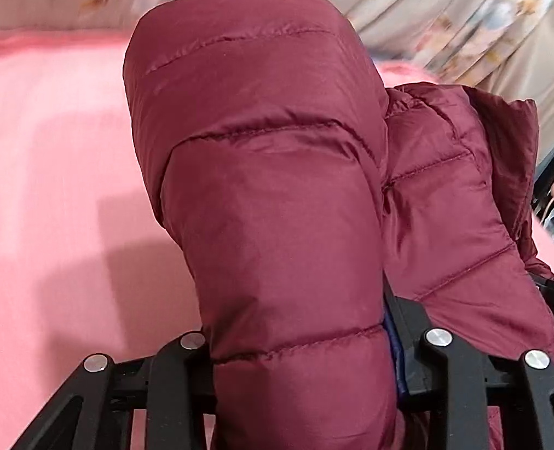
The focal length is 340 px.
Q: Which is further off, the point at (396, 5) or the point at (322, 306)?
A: The point at (396, 5)
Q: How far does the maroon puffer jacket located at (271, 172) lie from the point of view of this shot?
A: Roughly 3.4 in
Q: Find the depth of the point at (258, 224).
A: Roughly 3.2 in
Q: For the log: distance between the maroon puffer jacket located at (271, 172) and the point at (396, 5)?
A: Roughly 28.9 in
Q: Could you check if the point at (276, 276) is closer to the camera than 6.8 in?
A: Yes
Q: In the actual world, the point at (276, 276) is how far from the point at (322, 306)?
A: Roughly 0.5 in
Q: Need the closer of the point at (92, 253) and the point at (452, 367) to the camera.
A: The point at (452, 367)
